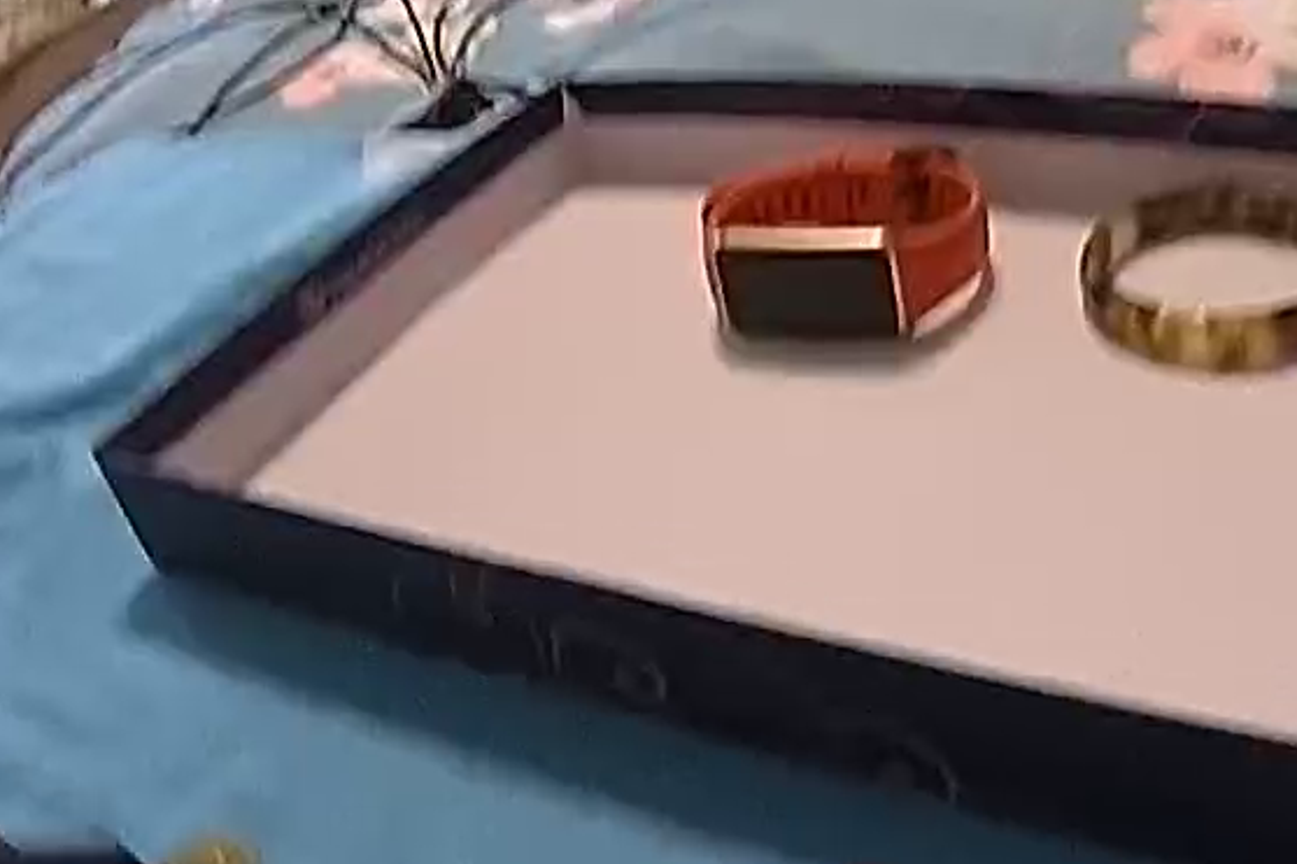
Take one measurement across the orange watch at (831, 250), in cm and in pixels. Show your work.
Real size ≈ 6.2 cm
Edge pixels: (707, 260), (988, 239)
Size in the image = √((988 − 707)² + (260 − 239)²) = 282 px
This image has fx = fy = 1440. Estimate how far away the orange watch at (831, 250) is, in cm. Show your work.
Distance from the camera = focal length × real size ÷ size in the image = 1440 × 6.2 ÷ 282 = 31.7 cm
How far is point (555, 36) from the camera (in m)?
0.858
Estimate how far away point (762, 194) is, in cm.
34.4
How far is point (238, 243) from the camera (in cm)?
43.6
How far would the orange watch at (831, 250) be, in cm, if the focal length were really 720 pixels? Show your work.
Distance from the camera = focal length × real size ÷ size in the image = 720 × 6.2 ÷ 282 = 15.8 cm
